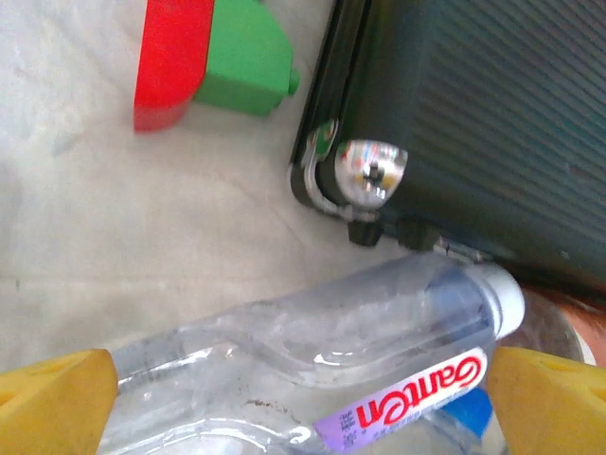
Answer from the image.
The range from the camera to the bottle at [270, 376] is 4.8in.
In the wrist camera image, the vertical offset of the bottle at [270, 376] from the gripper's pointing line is 0.9in down.
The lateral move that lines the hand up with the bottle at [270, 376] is 0.4in left.
